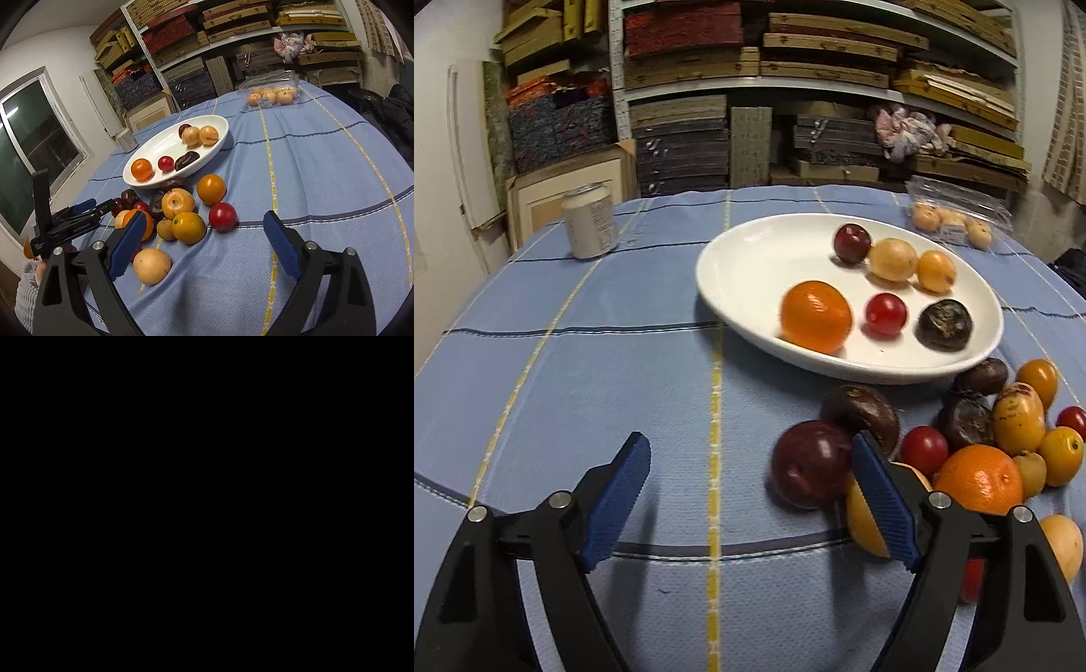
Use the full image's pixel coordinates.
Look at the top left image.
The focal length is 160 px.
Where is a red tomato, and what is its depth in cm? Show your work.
Pixel: (222, 216)
Edges: (221, 201), (224, 232)
Size in pixels = sqrt((224 - 221)^2 + (232 - 201)^2) = 31 px
Real size ≈ 3.4 cm
Distance from the camera = focal length * real size / size in pixels = 160 * 3.4 / 31 = 17.5 cm
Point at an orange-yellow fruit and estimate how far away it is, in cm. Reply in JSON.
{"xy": [189, 228], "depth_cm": 16.0}
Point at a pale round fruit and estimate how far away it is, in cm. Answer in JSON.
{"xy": [152, 266], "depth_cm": 14.0}
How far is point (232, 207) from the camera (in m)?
0.168
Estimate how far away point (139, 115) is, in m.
1.462
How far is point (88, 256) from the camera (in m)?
0.057
